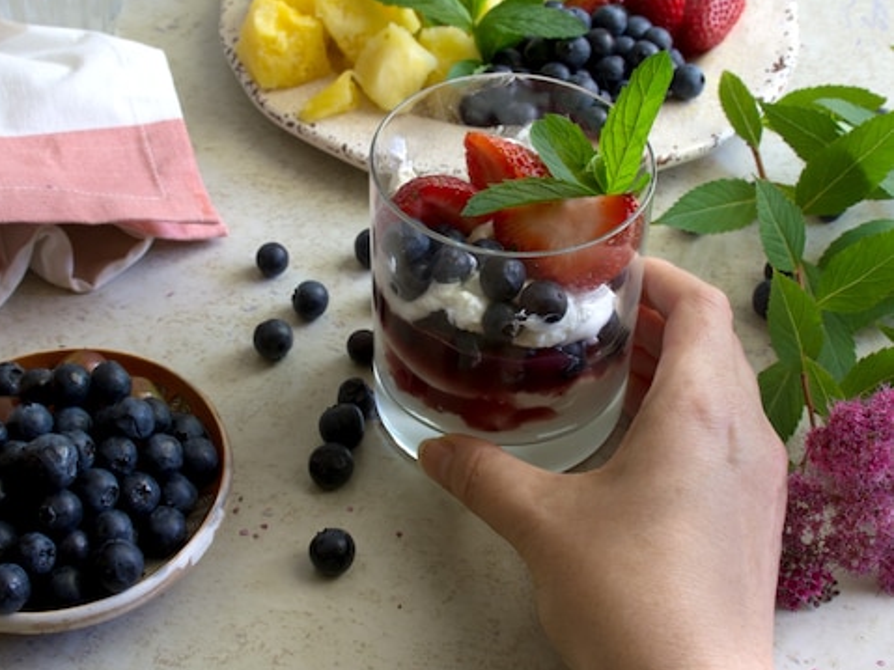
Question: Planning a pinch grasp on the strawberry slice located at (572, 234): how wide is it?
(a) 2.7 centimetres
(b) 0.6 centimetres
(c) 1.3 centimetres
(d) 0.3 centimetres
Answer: (a)

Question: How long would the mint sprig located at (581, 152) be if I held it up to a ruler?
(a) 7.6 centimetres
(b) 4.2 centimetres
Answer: (a)

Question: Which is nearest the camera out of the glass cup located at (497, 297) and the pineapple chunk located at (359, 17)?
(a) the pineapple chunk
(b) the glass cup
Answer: (b)

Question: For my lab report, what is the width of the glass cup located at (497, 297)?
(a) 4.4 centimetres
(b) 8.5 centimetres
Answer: (b)

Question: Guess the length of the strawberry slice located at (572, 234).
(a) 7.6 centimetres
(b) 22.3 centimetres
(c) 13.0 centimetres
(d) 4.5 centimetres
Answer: (d)

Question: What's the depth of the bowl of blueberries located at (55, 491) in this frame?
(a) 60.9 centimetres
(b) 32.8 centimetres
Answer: (a)

